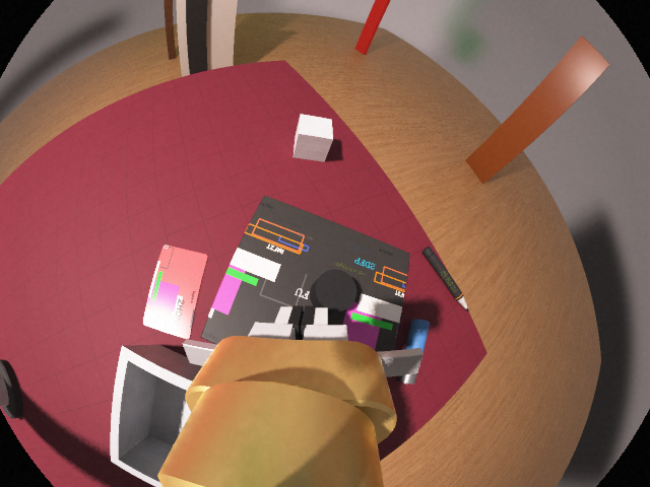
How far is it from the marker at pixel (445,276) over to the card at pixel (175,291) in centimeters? roughly 30.7 cm
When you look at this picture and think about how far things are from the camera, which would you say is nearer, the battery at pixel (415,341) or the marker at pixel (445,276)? the battery
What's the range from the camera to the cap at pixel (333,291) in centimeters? roughly 17.8 cm
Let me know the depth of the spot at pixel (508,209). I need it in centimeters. roughly 158.7 cm
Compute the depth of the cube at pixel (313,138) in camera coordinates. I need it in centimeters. roughly 25.1 cm
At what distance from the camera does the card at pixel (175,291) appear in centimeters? roughly 18.3 cm
